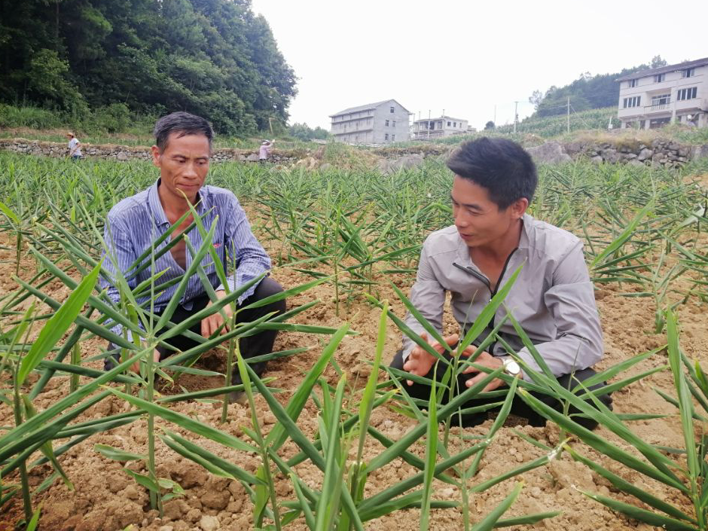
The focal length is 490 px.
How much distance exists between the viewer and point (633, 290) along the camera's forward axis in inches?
83.5

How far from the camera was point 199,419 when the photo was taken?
0.99m

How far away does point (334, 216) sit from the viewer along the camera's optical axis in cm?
223

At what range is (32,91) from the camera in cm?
1798

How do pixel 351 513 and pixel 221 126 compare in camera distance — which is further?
pixel 221 126

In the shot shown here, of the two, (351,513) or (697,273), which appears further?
(697,273)

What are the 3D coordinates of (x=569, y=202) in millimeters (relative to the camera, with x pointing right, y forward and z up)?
(1299, 2960, 381)

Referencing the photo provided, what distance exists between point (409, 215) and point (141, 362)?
155cm

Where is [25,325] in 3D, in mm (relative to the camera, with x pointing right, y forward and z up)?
(-340, 511, -62)

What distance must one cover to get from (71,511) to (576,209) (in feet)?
11.0

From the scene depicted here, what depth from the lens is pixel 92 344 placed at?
5.20 feet

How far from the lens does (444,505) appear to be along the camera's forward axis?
513 mm

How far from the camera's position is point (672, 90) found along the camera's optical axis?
27328 mm

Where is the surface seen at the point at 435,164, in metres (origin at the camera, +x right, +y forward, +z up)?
(1.16, 7.00, 1.44)

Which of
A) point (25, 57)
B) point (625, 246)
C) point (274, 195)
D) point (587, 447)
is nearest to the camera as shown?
point (587, 447)

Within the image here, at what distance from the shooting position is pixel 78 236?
1.62m

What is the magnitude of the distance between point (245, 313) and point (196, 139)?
613mm

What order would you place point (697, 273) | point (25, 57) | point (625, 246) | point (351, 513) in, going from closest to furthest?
point (351, 513)
point (697, 273)
point (625, 246)
point (25, 57)

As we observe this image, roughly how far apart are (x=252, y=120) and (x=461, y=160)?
26.7 meters

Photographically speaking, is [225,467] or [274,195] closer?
[225,467]

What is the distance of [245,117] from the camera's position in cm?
2629

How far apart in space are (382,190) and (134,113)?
2100 centimetres

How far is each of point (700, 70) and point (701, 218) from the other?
32026 millimetres
